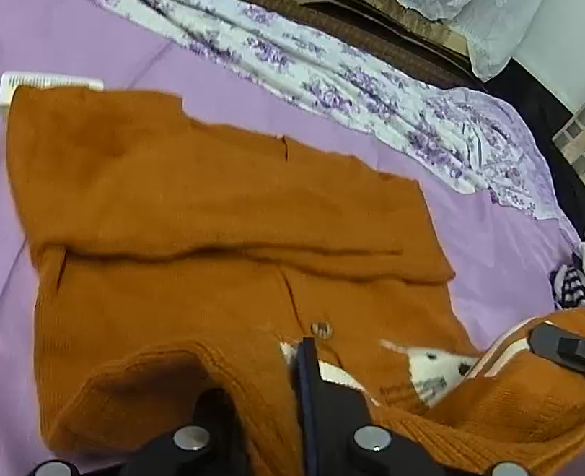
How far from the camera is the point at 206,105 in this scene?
375mm

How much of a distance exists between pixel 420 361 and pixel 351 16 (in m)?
0.67

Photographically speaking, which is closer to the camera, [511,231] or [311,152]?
[311,152]

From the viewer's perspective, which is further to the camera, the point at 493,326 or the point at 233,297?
the point at 493,326

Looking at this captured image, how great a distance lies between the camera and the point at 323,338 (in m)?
0.24

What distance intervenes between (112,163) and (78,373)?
140 mm

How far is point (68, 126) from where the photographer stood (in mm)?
240

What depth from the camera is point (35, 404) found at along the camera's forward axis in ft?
0.49

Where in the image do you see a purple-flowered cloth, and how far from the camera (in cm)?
[322, 73], 52.8 cm

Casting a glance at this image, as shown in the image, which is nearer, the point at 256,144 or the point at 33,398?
the point at 33,398

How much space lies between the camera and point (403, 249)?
1.131ft

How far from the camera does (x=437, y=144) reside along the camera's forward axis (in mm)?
581

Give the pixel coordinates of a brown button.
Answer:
[322,327]

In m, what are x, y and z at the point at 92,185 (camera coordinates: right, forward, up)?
(-0.114, 0.235, 0.030)

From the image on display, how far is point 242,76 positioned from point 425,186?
237 millimetres

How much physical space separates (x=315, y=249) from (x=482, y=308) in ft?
0.61

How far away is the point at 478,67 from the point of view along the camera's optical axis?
87.7cm

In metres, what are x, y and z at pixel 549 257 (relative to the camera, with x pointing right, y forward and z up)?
(0.368, 0.561, -0.027)

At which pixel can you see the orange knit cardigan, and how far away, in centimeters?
[213,217], 25.9 centimeters

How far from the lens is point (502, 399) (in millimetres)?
184
